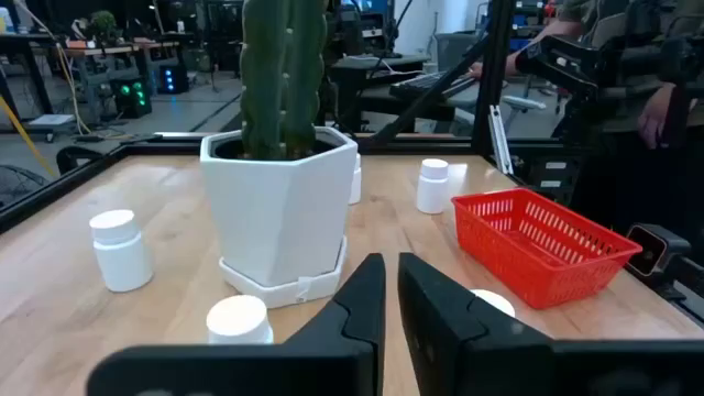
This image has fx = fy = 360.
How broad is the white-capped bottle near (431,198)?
3.9 centimetres

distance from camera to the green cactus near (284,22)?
26.1 centimetres

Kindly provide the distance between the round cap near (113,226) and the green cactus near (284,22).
23.0 centimetres

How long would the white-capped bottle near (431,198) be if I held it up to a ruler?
7.6 centimetres

